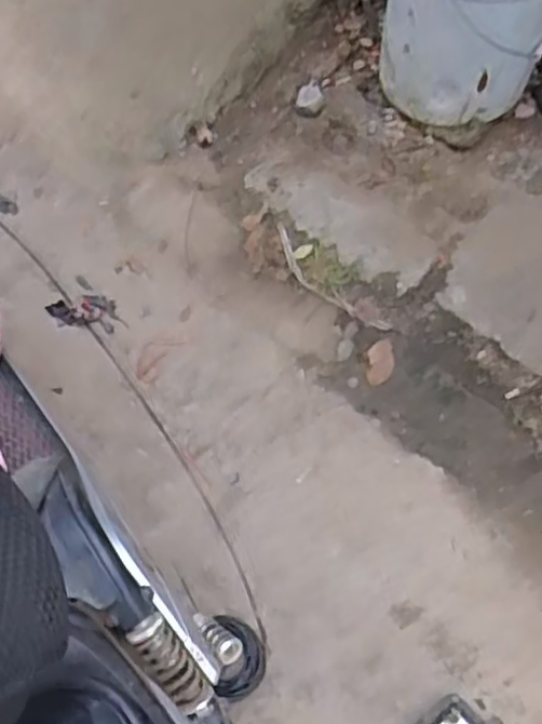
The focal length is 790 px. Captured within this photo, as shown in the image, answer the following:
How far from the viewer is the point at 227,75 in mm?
1630

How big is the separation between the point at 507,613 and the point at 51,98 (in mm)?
1282

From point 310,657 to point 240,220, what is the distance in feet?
2.683

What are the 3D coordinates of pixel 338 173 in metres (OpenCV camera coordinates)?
(0.126, -0.356, 1.632)

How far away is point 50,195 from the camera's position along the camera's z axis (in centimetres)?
158.1

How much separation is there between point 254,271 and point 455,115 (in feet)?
1.643

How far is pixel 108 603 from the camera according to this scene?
753 mm

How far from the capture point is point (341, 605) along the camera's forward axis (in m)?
1.199

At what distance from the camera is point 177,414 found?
1.363m

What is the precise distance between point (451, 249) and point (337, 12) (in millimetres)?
619

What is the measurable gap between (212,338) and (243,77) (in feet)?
1.801

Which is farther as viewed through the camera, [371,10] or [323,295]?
[371,10]

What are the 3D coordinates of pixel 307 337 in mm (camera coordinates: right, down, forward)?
(61, -37, 1446)

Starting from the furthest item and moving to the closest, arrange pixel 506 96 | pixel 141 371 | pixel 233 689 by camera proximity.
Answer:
pixel 506 96
pixel 141 371
pixel 233 689

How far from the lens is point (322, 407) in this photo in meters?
1.378

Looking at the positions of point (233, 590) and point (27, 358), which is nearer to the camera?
point (233, 590)

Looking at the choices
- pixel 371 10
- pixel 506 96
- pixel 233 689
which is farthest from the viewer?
pixel 371 10

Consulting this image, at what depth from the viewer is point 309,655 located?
1.173 meters

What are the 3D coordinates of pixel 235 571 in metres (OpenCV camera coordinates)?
(-0.056, 0.334, 1.228)

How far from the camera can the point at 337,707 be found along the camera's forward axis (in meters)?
1.138

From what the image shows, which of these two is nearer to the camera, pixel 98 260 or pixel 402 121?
pixel 98 260

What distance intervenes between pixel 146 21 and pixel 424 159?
615 millimetres

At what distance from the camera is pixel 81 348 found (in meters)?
1.417
